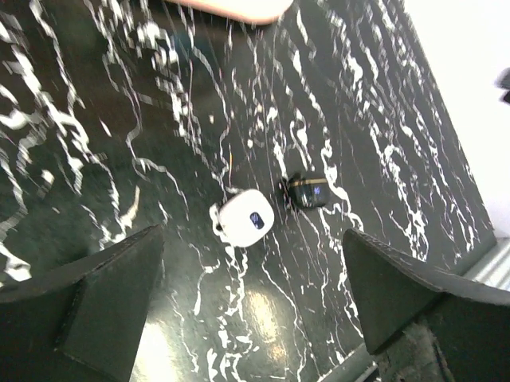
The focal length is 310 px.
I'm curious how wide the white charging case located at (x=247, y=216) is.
Around 51 mm, I'd say.
